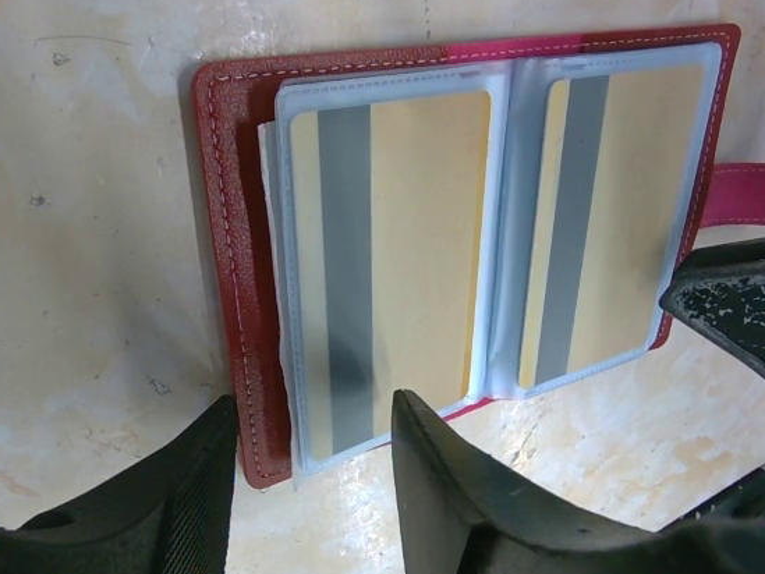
Measured left/right from the fingertips, the thin credit card at x=622, y=114 sits 7.9 cm right.
The approach depth from the fingertips to the thin credit card at x=622, y=114 is about 6.2 cm.
